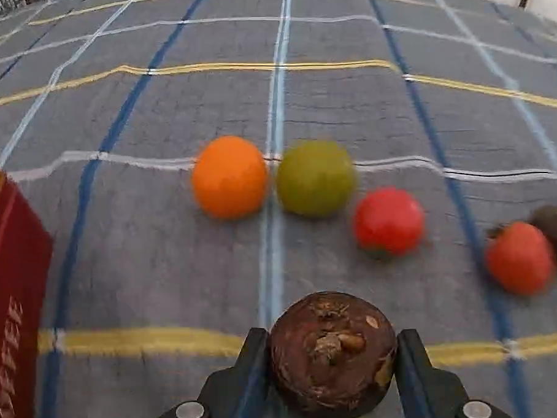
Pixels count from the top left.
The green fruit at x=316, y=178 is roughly 38 mm across.
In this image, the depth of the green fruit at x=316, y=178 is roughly 162 mm.
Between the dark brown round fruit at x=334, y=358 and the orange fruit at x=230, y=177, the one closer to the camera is the dark brown round fruit.
